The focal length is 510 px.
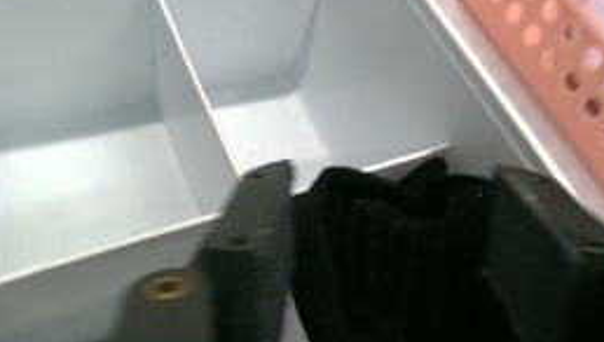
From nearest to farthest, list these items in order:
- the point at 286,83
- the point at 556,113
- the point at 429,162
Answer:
1. the point at 429,162
2. the point at 286,83
3. the point at 556,113

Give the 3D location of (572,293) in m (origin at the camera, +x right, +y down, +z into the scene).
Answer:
(0.037, 0.017, 0.065)

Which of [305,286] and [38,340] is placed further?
[38,340]

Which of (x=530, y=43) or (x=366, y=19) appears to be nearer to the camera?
(x=366, y=19)

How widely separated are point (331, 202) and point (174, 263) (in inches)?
1.42

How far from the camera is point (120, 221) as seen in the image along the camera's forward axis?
6.61 inches

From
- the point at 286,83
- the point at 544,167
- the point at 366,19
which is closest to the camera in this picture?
the point at 544,167

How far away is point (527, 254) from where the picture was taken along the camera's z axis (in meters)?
0.078

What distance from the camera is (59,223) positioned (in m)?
0.164

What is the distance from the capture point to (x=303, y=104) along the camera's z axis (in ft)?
0.682

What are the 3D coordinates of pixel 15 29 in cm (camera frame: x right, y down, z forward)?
(-7.9, -3.9, 14.8)

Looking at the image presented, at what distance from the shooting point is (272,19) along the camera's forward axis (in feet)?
0.612

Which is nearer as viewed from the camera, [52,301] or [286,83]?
[52,301]

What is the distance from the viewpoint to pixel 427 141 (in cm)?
14.8

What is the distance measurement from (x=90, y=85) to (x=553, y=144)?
7.73 inches

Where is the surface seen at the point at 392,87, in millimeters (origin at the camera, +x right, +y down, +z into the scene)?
(28, -26, 157)

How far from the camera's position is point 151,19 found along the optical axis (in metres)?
0.161

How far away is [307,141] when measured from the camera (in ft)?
0.658

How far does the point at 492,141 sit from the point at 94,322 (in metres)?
0.109

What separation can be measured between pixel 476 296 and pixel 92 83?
13.8 centimetres

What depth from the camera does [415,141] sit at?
153 millimetres

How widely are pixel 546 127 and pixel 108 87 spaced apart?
0.190 m
